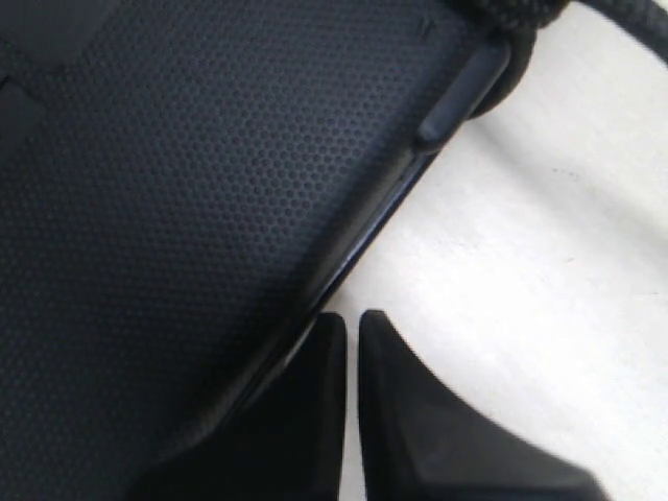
distance from camera to the side latch (centimetres):
11
the side latch max extent (centimetres):
3
